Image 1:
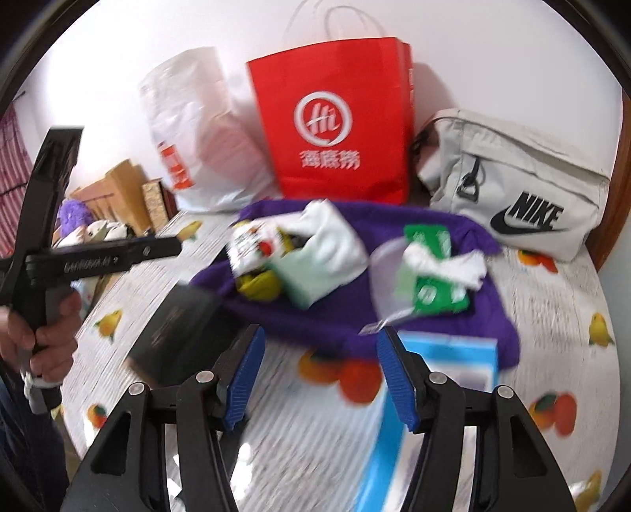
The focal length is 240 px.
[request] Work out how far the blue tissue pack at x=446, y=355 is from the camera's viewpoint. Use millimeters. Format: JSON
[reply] {"result_mm": 154}
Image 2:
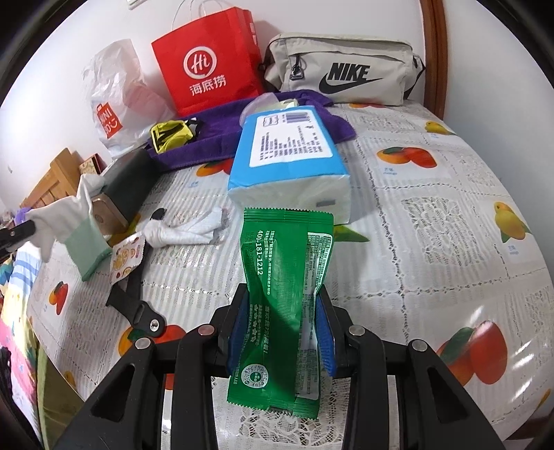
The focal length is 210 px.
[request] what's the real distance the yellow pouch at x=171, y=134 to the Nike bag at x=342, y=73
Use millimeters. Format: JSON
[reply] {"result_mm": 365}
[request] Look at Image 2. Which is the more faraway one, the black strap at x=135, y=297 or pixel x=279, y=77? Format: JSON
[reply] {"result": "pixel x=279, y=77"}
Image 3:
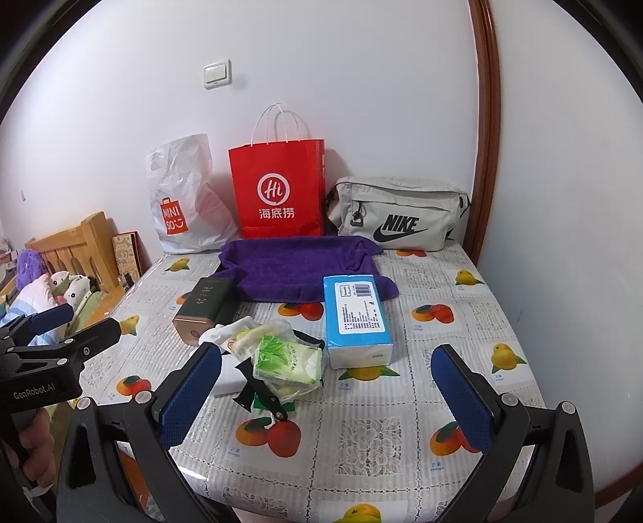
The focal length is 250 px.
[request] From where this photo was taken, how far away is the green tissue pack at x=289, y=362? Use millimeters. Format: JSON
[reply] {"result_mm": 272}
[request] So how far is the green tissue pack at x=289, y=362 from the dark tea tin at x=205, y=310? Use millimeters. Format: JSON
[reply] {"result_mm": 181}
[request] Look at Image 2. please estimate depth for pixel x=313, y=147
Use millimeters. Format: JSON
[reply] {"result_mm": 159}
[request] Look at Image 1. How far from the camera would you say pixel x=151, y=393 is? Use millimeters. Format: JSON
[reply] {"result_mm": 63}
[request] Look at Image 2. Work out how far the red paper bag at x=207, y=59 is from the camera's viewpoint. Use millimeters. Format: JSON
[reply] {"result_mm": 334}
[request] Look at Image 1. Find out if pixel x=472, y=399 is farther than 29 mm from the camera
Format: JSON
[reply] {"result": true}
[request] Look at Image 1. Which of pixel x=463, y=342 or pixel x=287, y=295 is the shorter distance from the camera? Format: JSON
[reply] {"result": "pixel x=463, y=342"}
